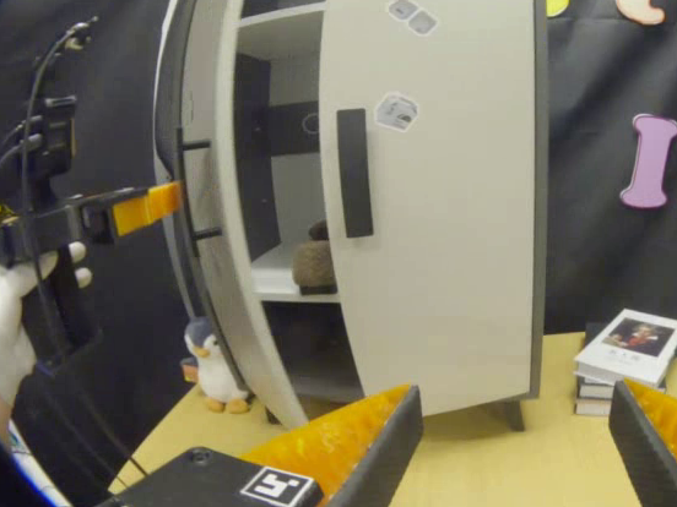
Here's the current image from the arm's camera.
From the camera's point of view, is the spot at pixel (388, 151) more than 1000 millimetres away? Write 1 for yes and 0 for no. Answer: 0
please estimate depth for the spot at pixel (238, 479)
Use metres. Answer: 0.082 metres.
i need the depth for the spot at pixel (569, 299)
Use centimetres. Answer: 92.4 centimetres.
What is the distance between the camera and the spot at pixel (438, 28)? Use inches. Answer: 13.9 inches.
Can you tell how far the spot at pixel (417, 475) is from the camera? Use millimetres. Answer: 523 millimetres.
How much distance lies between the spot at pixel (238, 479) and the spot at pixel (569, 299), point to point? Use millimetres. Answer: 1070 millimetres.
